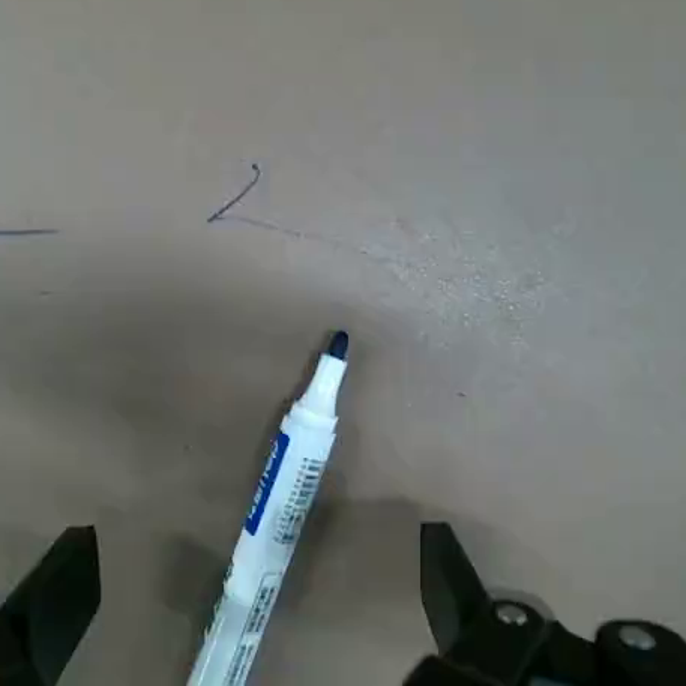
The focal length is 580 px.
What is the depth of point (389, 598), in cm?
16.2
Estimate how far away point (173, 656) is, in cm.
16.5
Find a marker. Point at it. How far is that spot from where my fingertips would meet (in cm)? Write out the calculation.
Where the fingertips would meet: pixel (264, 532), depth ≈ 15.6 cm
Marker: pixel (278, 490), depth ≈ 15.4 cm
Forward = object depth - fingertip depth = 15.4 - 15.6 = -0.2 cm
Right of the fingertips ≈ 0.4 cm
Down from the fingertips ≈ -1.2 cm
Distance = sqrt(forward^2 + right^2 + down^2) = sqrt((-0.2)^2 + 0.4^2 + (-1.2)^2) = 1.3 cm
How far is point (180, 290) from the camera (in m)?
0.163
